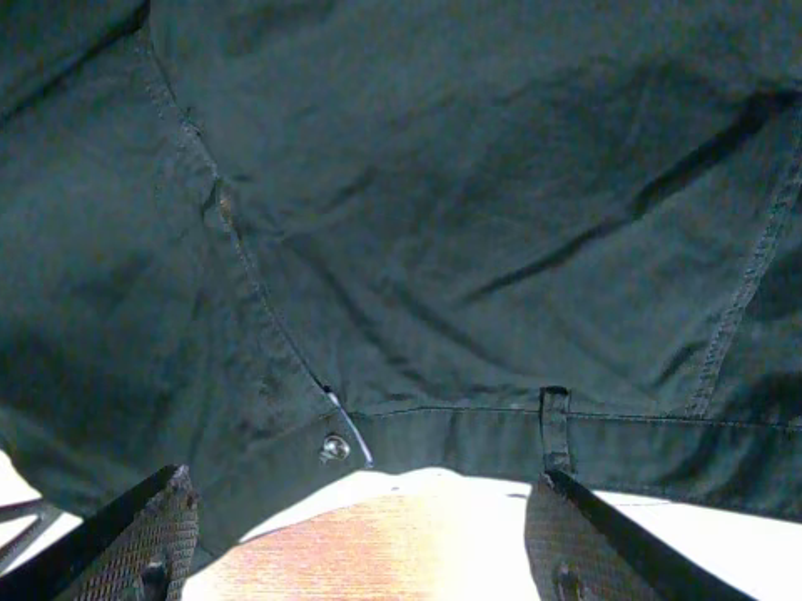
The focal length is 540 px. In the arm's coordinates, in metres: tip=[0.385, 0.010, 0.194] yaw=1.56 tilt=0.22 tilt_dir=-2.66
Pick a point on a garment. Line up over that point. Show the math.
Garment: at (269, 242)
Where the gripper would land: (401, 278)
Error right in the image ≈ -0.073 m
Error up in the image ≈ 0.016 m
Image right, in the arm's axes = (cos(yaw), sin(yaw)) = (cos(1.56), sin(1.56)) = (0.011, 1.000)
Image up, in the arm's axes = (-sin(yaw), cos(yaw)) = (-1.000, 0.011)
Move = error right * image right + error up * image up = -0.073 * (0.011, 1.000) + 0.016 * (-1.000, 0.011) = (-0.017, -0.073) m
New position = tip + move = (0.385, 0.010) + (-0.017, -0.073) = (0.368, -0.063) m
Length of the move = sqrt((-0.017)^2 + (-0.073)^2) = 0.075 m
Lined up already (within 0.02 m)? 0.075 >= 0.02, so no
